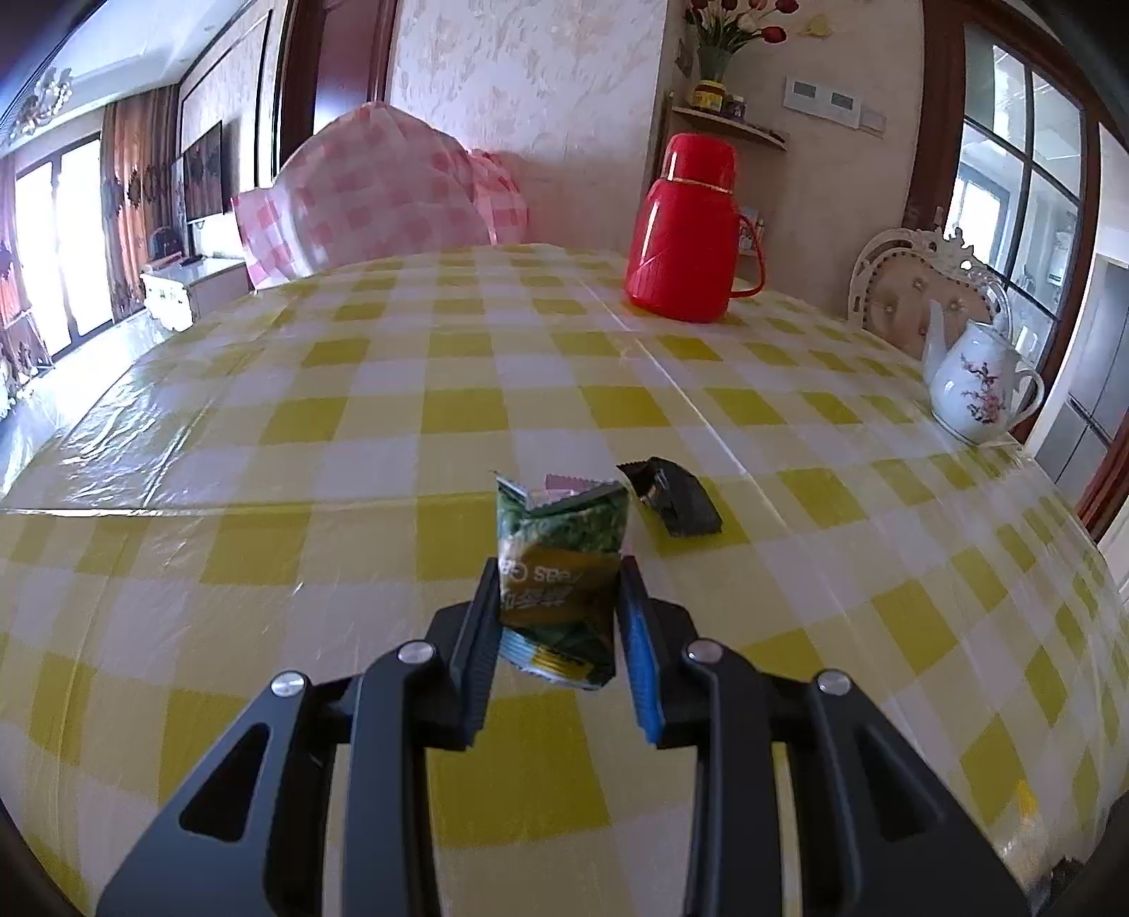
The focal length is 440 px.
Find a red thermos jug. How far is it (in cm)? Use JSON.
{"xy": [681, 233], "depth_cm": 44.0}
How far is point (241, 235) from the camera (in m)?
0.721
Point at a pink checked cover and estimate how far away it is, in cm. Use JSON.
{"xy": [381, 197], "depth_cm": 82.5}
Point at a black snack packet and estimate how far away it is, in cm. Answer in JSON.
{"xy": [673, 497], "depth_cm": 20.9}
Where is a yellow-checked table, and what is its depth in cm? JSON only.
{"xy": [281, 451], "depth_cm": 22.9}
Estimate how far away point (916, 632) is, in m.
0.168
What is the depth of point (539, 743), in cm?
12.8
